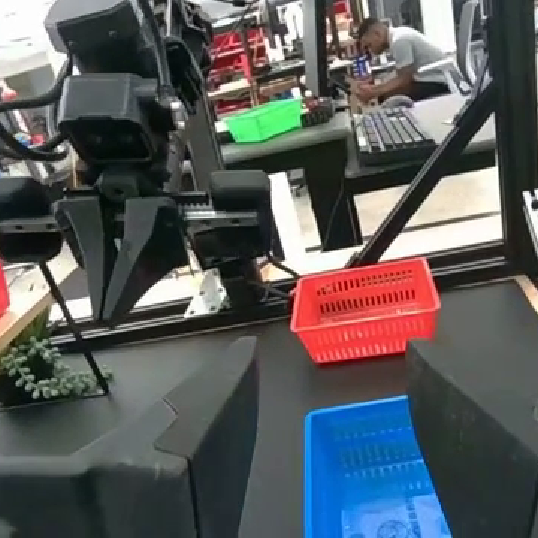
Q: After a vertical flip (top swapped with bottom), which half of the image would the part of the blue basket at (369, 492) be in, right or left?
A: right
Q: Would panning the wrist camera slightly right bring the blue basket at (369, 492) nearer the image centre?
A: yes
